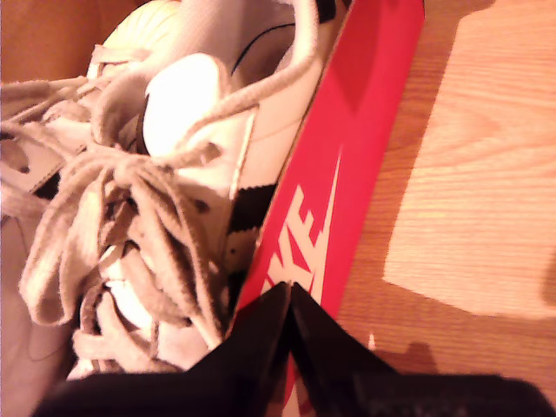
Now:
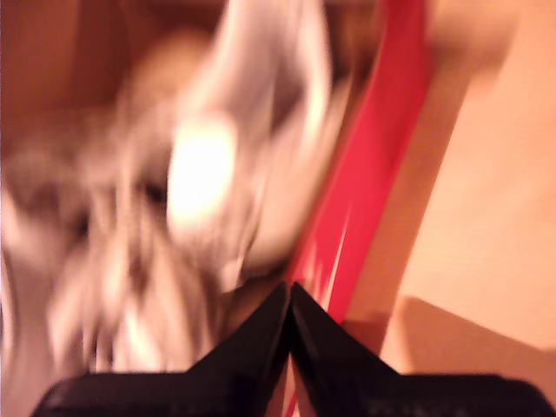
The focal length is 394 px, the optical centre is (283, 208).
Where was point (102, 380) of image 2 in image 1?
on the gripper
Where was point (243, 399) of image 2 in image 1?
on the gripper
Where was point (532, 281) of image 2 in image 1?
[484, 218]
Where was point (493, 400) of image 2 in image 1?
on the gripper
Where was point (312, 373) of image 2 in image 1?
on the gripper
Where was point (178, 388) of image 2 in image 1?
on the gripper
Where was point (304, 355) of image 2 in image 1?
on the gripper
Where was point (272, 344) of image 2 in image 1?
on the gripper
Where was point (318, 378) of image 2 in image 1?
on the gripper
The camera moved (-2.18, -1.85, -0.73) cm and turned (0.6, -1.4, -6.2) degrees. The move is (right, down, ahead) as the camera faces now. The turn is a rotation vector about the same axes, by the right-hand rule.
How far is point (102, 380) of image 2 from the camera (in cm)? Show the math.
Same point in image 1: it moves with the camera, so can't triangulate
Depth by eye: about 5.6 cm
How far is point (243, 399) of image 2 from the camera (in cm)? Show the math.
Same point in image 1: it moves with the camera, so can't triangulate
Depth by eye: about 6.2 cm
